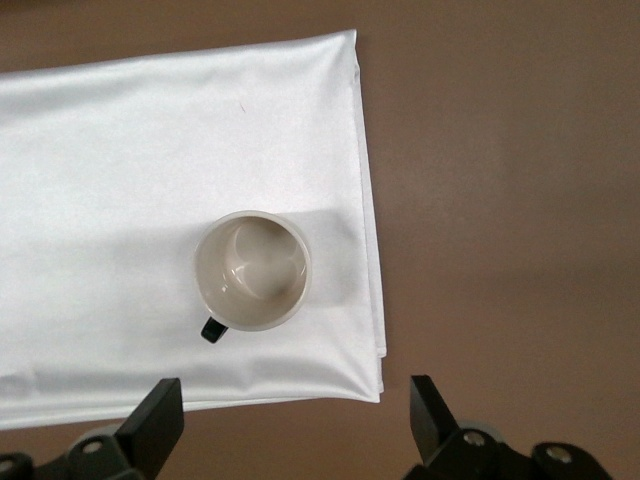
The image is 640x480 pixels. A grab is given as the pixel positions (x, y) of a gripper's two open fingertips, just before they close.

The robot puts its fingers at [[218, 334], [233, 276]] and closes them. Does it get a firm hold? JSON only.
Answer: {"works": true}

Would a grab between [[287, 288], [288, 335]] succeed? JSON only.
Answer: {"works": true}

